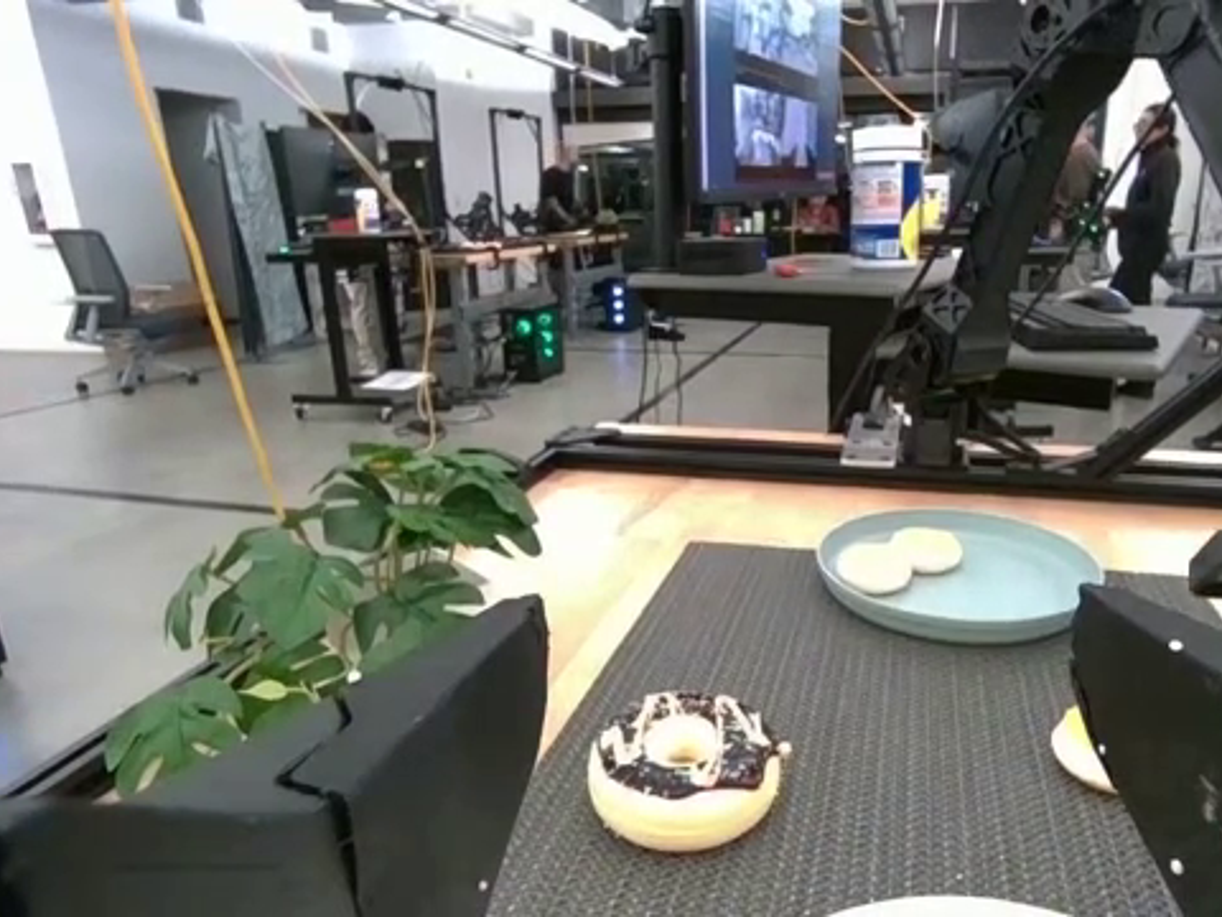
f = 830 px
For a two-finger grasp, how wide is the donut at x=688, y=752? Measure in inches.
3.2
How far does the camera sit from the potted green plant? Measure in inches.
13.7
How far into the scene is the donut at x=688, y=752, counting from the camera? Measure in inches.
13.9
